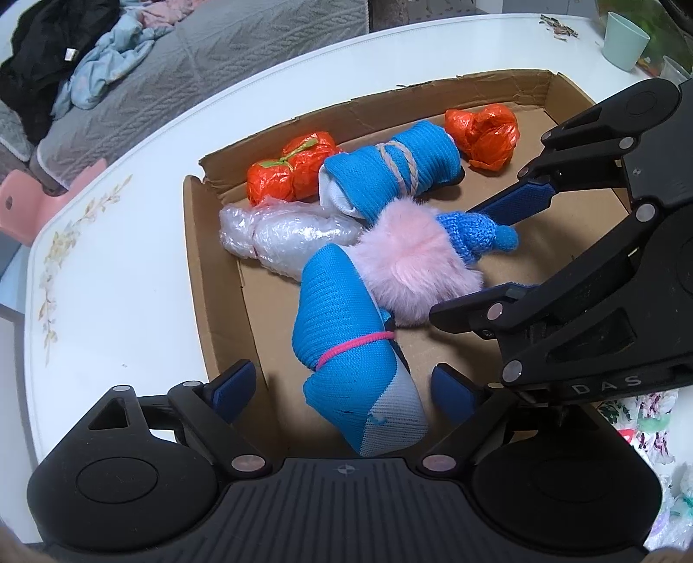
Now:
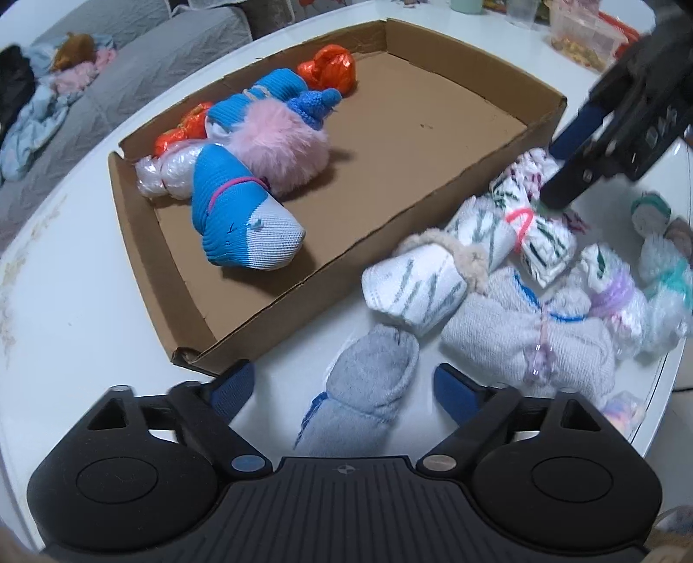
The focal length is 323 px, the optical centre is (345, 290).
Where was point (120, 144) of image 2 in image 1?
[202, 161]
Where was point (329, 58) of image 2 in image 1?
[494, 125]
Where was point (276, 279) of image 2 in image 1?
hidden
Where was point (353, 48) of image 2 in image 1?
[511, 96]
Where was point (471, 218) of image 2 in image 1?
hidden
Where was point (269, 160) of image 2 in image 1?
[405, 304]
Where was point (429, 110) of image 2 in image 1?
[583, 233]
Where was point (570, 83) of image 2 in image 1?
out of view
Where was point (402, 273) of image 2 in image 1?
hidden
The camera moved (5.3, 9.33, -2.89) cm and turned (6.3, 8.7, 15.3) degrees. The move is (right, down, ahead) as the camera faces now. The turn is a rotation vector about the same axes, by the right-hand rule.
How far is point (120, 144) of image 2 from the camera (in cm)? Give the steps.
Same point in image 1: (202, 161)
Lens distortion: too large to triangulate
Depth by eye ~ 21.1 cm
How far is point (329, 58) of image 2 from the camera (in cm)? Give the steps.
Same point in image 1: (494, 125)
Lens distortion: too large to triangulate
Depth by eye ~ 22.2 cm
